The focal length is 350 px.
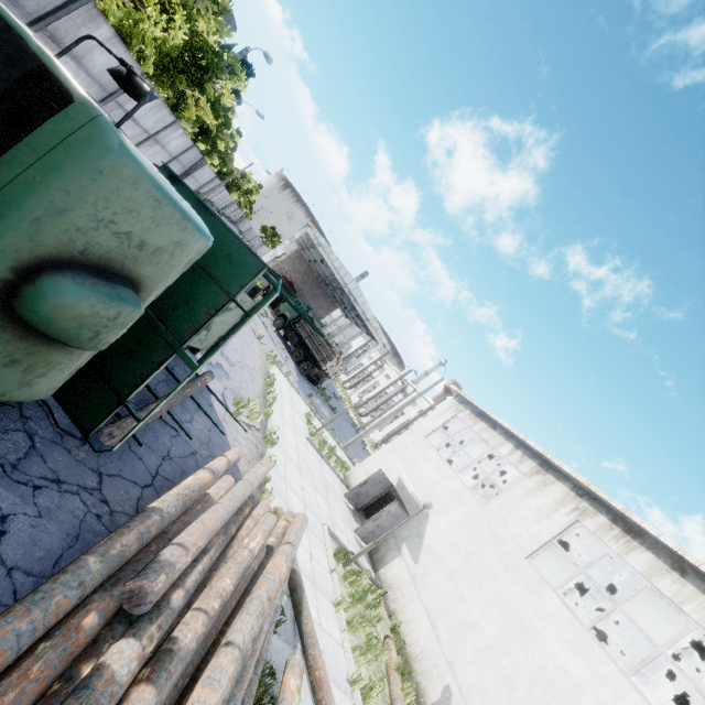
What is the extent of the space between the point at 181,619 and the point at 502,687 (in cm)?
959

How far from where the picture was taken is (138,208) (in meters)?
3.14

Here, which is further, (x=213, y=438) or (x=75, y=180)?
(x=213, y=438)

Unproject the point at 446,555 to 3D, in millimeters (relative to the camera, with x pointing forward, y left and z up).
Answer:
(12680, -3388, -7311)

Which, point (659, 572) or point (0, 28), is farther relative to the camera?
point (659, 572)

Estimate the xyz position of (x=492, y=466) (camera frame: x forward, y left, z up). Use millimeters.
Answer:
(21578, -8598, -6979)

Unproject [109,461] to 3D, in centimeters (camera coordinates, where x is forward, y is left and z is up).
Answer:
(532, 367, -164)

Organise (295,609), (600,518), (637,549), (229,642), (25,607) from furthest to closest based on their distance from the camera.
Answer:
(600,518) > (637,549) > (295,609) > (229,642) > (25,607)

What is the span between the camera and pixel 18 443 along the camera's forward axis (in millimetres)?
4223

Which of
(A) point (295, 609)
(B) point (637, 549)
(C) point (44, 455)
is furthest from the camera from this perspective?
(B) point (637, 549)

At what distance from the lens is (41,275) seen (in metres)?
2.86

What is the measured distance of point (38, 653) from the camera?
8.38 ft

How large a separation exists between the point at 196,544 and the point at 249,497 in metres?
2.83

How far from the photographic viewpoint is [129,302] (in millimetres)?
3527

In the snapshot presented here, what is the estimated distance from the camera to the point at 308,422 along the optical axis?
765 inches

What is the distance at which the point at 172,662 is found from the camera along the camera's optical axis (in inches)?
126

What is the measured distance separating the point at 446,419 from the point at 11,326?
18154mm

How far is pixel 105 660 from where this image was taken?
277 centimetres

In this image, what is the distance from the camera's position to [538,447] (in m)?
13.8

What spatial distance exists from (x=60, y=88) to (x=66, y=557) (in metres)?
4.98

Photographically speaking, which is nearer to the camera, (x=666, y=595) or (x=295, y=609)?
(x=295, y=609)

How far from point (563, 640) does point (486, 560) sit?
2909 millimetres

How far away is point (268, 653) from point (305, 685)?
50.4 inches
